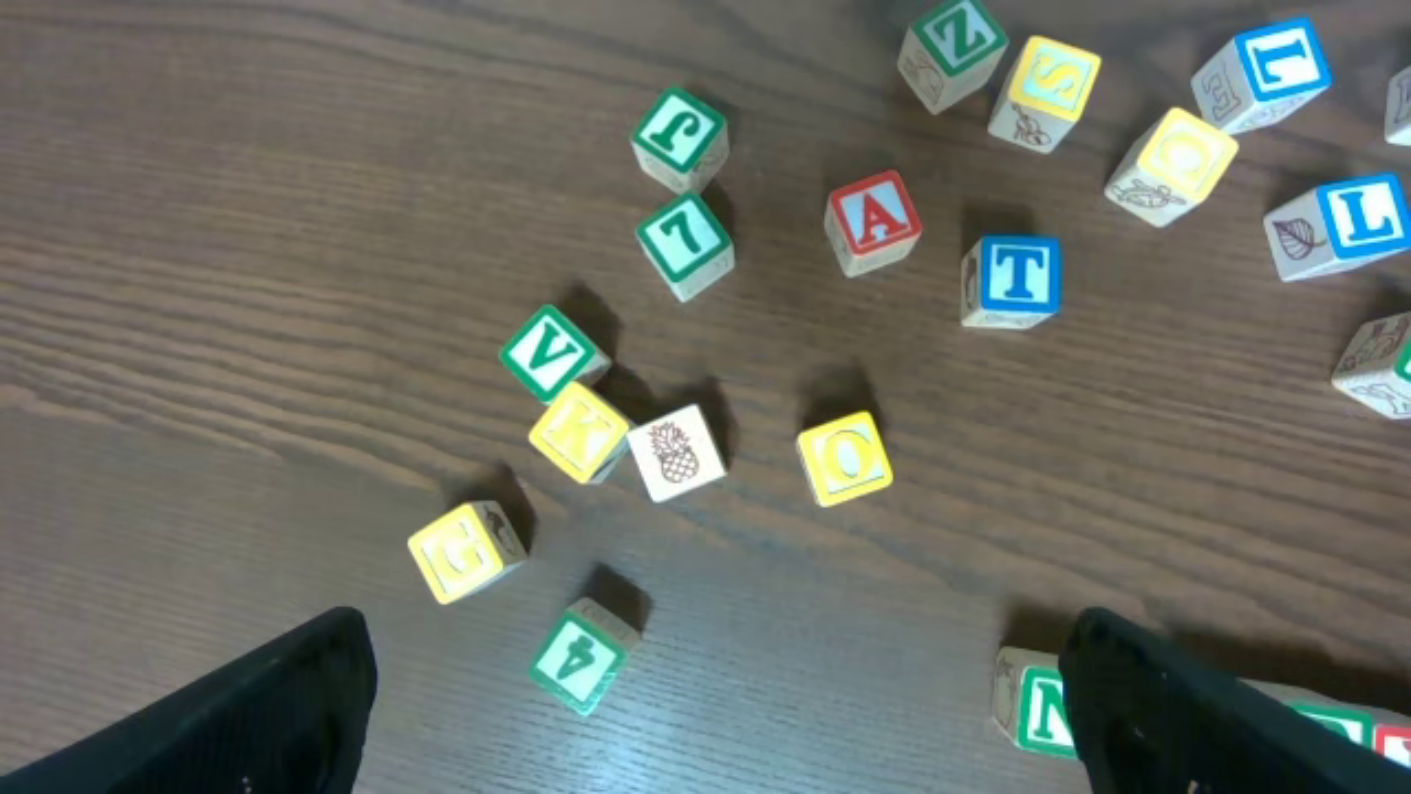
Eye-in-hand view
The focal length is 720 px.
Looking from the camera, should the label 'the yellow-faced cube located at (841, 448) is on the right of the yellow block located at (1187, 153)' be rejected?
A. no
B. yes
B. yes
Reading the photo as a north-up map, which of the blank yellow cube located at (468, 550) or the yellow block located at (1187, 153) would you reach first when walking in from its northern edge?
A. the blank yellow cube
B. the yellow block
B. the yellow block
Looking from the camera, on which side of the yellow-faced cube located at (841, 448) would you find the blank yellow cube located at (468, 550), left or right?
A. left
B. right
A. left
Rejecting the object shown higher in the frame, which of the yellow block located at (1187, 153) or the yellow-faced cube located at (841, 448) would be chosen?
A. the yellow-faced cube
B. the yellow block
A. the yellow-faced cube
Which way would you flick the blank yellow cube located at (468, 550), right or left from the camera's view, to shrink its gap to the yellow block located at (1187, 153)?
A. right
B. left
A. right
